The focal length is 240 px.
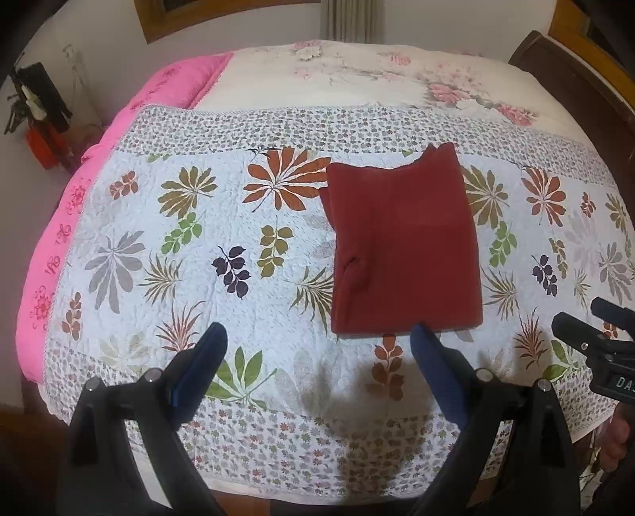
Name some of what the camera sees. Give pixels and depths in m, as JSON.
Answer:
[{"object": "leaf-print quilt", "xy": [222, 222], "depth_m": 0.414}, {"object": "pink blanket", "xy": [174, 85], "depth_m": 0.567}]

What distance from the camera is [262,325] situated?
1.111 feet

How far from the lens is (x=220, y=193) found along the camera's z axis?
43.5cm

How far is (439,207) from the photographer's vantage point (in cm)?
34.8

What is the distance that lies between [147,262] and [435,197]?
0.515m

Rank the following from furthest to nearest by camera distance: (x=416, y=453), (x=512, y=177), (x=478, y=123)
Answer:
(x=478, y=123), (x=512, y=177), (x=416, y=453)

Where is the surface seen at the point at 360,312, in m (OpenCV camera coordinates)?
(0.052, 0.064, 0.298)

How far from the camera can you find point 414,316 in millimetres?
302

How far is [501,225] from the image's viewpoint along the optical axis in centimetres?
36.9

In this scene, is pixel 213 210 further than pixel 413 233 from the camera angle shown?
Yes

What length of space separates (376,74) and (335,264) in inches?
28.43

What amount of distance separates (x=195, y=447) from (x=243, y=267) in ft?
1.044

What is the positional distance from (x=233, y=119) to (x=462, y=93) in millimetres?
711

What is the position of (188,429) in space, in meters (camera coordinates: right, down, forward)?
(-0.208, 0.268, 0.280)

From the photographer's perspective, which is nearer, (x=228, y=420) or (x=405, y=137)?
(x=228, y=420)

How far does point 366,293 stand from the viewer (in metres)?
0.310

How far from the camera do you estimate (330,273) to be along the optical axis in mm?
367

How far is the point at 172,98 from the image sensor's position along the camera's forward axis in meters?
0.532
